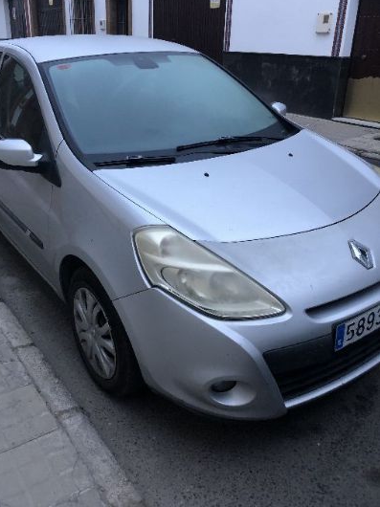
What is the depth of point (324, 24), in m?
8.684
